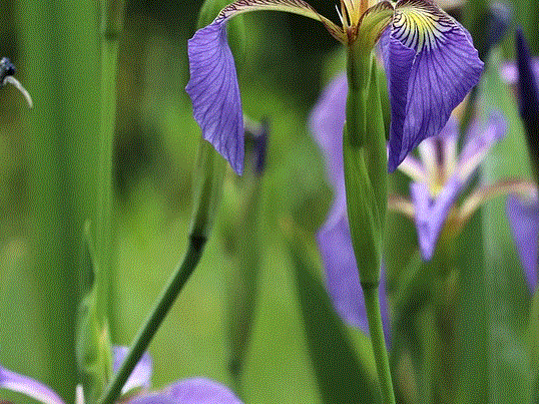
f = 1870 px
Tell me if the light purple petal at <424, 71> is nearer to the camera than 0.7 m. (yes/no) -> Yes
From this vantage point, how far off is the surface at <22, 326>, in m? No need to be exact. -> The depth is 0.61 m.
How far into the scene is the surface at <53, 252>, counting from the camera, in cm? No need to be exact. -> 55 cm.
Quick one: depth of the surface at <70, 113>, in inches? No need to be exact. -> It's roughly 22 in from the lens.
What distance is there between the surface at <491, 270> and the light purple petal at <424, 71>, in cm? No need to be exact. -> Roughly 14 cm in a straight line.
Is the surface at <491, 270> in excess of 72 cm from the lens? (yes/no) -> No
